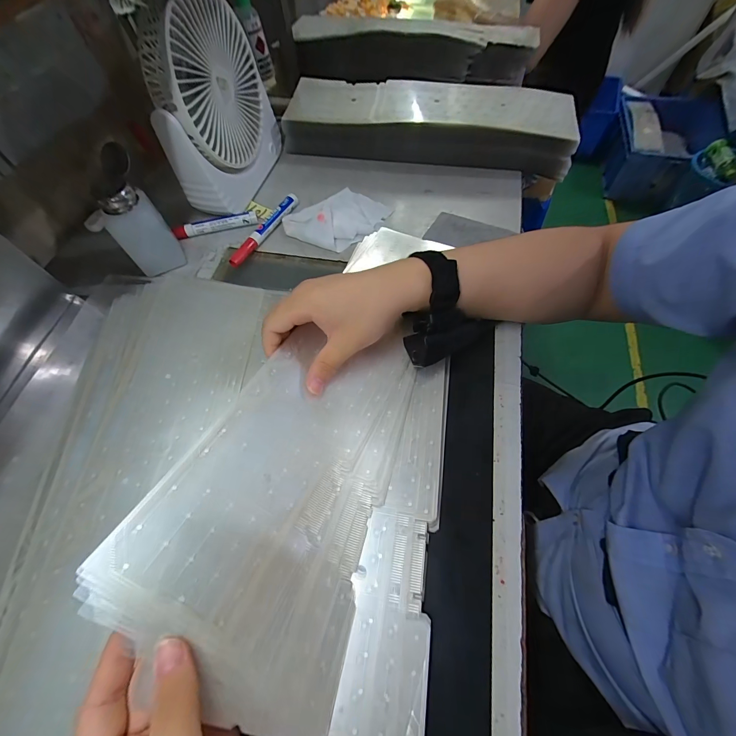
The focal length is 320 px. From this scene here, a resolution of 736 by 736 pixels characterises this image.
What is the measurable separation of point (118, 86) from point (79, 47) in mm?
328

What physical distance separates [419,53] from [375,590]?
760mm

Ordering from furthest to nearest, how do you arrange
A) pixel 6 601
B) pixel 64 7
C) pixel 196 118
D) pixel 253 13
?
pixel 253 13 → pixel 196 118 → pixel 6 601 → pixel 64 7

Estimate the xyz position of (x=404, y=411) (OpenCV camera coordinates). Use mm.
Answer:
(33, 40, 295)

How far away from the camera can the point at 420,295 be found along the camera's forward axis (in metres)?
0.278

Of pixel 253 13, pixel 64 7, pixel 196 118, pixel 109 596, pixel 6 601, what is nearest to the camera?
pixel 109 596

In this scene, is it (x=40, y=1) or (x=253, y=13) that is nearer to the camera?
(x=40, y=1)

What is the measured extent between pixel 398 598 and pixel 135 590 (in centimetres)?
16.9

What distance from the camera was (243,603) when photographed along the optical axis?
20.5cm

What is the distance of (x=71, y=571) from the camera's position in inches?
9.53

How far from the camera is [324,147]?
1.695 ft

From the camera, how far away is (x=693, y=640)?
0.704 ft

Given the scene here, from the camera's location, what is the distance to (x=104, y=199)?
13.38 inches

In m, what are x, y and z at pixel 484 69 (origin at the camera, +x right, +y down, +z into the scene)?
(0.205, -0.526, 0.563)

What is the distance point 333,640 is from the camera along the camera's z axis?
8.59 inches

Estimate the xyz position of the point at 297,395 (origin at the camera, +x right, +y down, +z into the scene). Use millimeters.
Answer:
(-63, 24, 287)

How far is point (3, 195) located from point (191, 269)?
25.9cm

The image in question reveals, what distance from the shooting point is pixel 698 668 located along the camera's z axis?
0.204 m

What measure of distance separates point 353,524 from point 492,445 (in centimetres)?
14.2

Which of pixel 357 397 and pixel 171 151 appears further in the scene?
pixel 171 151

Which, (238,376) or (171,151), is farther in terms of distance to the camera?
(171,151)

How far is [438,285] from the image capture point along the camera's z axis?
28.0 centimetres

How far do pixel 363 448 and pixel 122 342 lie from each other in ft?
0.911
